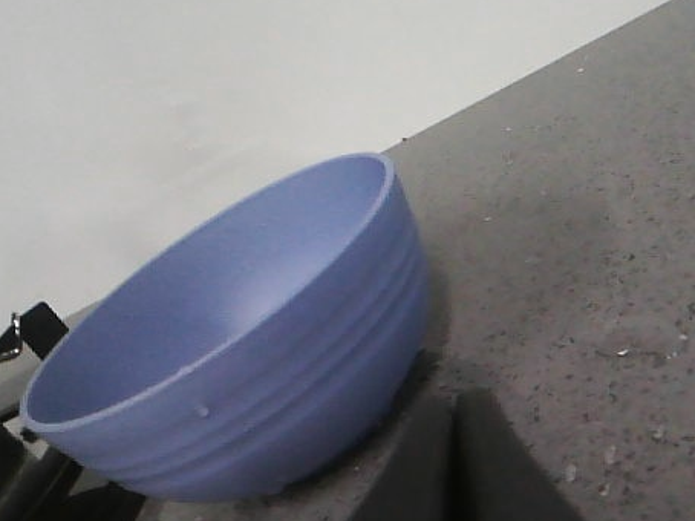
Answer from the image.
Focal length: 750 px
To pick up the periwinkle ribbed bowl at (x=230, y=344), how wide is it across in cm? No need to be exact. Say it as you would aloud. twelve centimetres
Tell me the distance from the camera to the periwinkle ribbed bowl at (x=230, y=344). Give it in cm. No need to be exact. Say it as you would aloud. twenty centimetres
